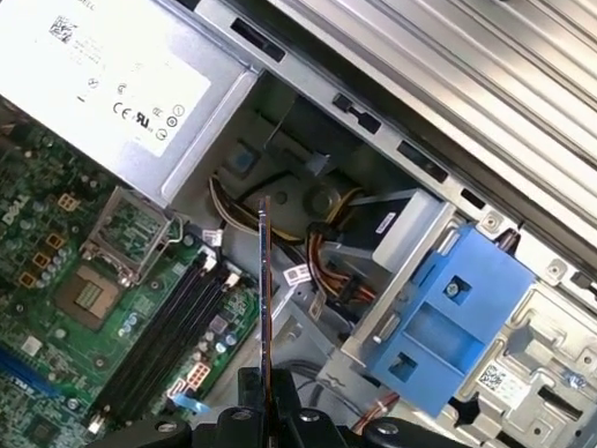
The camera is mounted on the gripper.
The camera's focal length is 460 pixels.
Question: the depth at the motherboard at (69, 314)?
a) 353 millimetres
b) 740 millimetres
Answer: a

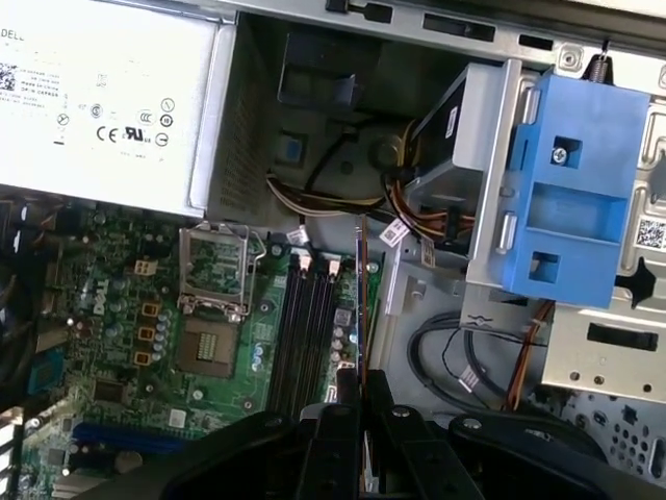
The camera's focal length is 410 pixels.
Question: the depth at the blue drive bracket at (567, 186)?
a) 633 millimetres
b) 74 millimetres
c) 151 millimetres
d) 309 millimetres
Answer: c

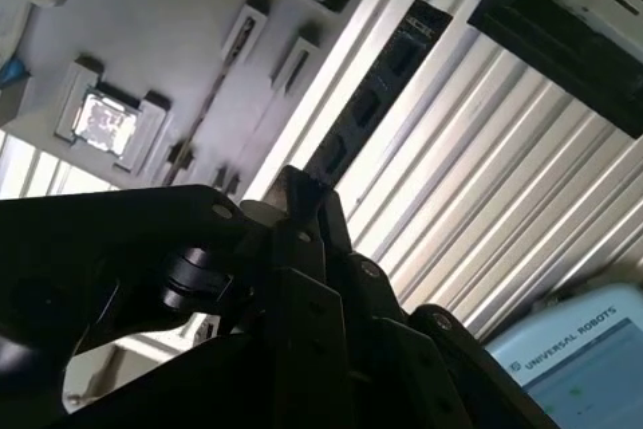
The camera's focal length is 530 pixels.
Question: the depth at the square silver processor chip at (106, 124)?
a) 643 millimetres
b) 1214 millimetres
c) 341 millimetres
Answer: c

